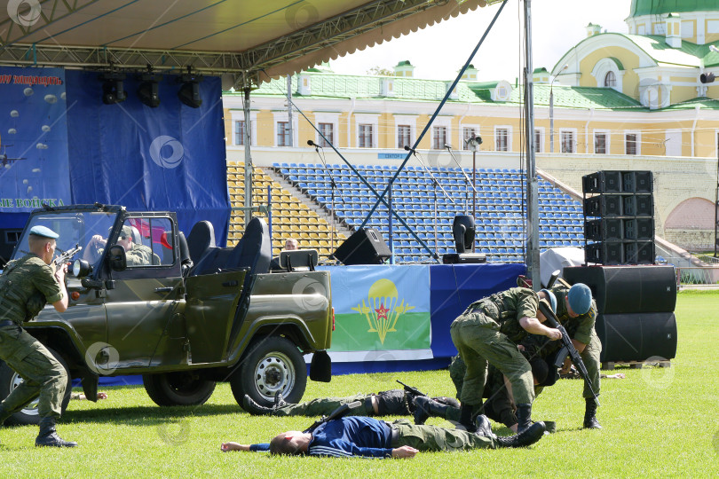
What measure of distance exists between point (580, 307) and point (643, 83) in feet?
204

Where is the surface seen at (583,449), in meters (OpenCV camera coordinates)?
(1.89, 1.77, 8.26)

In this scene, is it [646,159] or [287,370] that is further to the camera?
[646,159]

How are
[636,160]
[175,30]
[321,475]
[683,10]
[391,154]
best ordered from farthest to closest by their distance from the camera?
[683,10] > [636,160] > [391,154] > [175,30] > [321,475]

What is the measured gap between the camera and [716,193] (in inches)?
1828

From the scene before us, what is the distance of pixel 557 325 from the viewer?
29.2 ft

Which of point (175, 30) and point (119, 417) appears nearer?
point (119, 417)

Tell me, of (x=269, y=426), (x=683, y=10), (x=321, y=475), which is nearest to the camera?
(x=321, y=475)

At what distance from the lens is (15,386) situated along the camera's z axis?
9625 mm

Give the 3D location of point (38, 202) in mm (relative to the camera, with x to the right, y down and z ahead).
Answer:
(-5585, -641, 17047)

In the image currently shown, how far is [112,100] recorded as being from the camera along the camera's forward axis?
17.6 meters

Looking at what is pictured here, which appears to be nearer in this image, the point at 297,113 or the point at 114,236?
the point at 114,236

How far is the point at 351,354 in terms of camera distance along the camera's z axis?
14.4 metres

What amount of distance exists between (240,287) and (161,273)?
2.80 feet

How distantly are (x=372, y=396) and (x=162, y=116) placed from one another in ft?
33.4

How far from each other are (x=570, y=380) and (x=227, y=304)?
533 cm

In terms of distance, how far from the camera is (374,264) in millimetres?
15086

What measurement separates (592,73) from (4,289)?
68130 millimetres

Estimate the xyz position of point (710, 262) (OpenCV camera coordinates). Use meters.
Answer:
(17.74, 1.14, 49.50)

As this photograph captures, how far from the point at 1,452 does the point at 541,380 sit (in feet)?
16.1

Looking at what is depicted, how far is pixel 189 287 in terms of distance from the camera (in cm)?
1063

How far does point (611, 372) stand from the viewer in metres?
14.2

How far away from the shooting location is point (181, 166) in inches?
741
